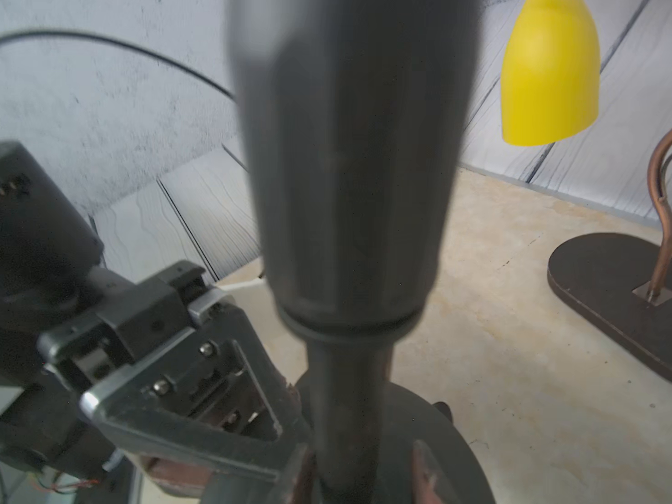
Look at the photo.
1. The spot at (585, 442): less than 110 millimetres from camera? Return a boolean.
false
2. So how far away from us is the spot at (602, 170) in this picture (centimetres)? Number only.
42.7
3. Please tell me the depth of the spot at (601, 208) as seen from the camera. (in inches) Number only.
16.9
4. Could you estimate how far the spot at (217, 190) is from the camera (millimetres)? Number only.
641
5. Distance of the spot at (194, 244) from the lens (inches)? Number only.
25.9
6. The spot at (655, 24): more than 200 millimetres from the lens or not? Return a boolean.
true
